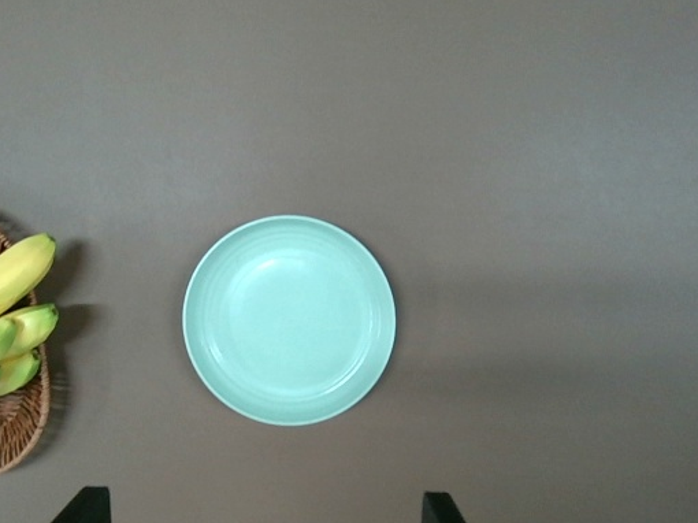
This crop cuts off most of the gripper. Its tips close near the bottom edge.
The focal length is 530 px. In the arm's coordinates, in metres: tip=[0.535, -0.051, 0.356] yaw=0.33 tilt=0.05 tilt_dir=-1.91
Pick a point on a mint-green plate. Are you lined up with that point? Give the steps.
Mint-green plate: at (290, 311)
Going straight down, the gripper lands at: (302, 336)
Offset right in the image: about -0.011 m
Offset up in the image: about 0.025 m
Image right, in the arm's axes = (cos(yaw), sin(yaw)) = (cos(0.33), sin(0.33)) = (0.946, 0.324)
Image up, in the arm's axes = (-sin(yaw), cos(yaw)) = (-0.324, 0.946)
Move = offset right * image right + offset up * image up = -0.011 * (0.946, 0.324) + 0.025 * (-0.324, 0.946) = (-0.019, 0.020) m
Goal = tip + move = (0.535, -0.051) + (-0.019, 0.020) = (0.516, -0.031) m
Length of the move = sqrt((-0.019)^2 + 0.020^2) = 0.028 m
Lined up (within 0.02 m)? 0.028 >= 0.02, so no
